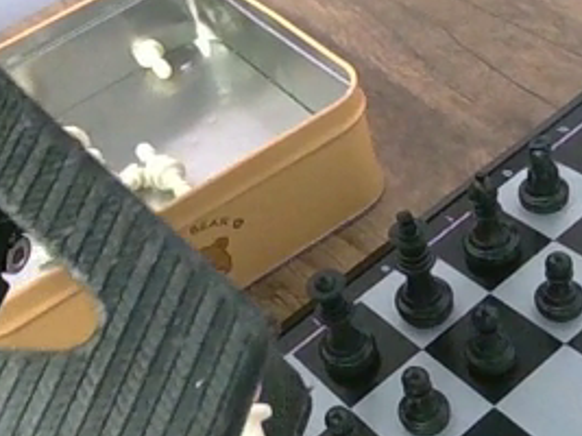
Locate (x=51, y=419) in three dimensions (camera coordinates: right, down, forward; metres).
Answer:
(-0.021, 0.018, 0.074)

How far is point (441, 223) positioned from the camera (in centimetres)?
32.1

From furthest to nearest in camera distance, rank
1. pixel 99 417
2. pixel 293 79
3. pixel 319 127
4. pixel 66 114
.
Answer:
1. pixel 66 114
2. pixel 293 79
3. pixel 319 127
4. pixel 99 417

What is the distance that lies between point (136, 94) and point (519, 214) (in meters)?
0.23

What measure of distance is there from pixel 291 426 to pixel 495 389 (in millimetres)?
172

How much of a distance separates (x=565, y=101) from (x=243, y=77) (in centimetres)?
16.3

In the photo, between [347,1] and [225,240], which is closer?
[225,240]

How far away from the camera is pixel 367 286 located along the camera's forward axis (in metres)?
0.31

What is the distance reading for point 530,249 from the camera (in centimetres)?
30.2

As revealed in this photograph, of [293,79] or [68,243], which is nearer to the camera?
[68,243]

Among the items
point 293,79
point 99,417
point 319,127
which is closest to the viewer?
point 99,417

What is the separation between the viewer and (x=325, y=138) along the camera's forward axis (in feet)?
1.06

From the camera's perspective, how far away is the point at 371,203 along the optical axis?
1.177 ft

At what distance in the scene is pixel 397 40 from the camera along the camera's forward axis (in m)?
0.44

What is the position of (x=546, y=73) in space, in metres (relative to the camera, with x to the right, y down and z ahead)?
(0.116, -0.066, 0.396)

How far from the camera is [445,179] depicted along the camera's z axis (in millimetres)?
361

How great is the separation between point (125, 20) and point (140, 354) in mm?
409

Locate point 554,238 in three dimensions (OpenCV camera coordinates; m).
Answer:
(0.092, 0.007, 0.303)

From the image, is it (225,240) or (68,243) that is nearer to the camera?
(68,243)

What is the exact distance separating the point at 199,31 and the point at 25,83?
0.10 meters

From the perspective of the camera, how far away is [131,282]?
77 mm

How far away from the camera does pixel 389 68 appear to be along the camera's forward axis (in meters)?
0.43

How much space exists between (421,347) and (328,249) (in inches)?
3.02
